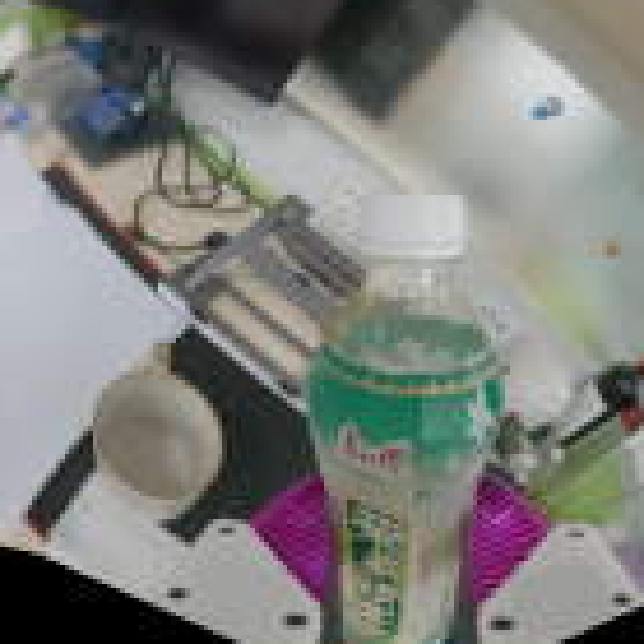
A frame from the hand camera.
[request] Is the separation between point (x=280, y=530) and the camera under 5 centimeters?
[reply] no
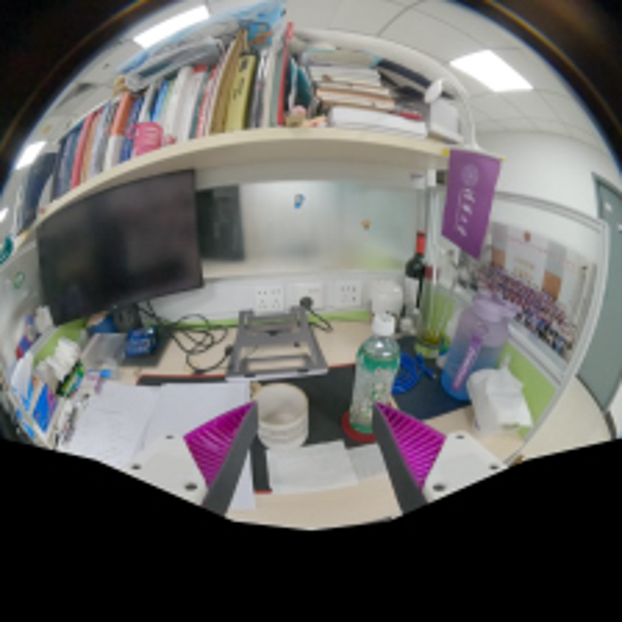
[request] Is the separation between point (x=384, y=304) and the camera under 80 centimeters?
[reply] yes
